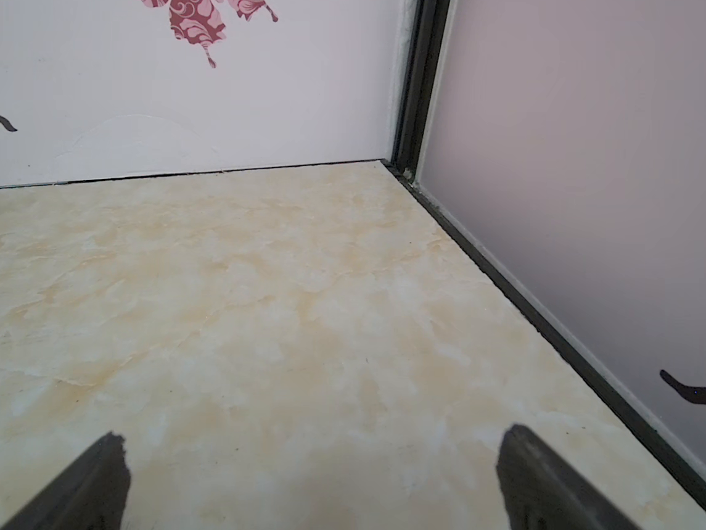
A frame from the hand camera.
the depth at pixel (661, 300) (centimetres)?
32.7cm
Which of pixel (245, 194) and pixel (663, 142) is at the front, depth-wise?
pixel (663, 142)
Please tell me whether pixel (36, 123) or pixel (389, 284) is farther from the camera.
pixel (36, 123)
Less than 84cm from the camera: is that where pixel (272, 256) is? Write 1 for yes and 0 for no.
1
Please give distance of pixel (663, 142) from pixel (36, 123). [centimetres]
59.3cm
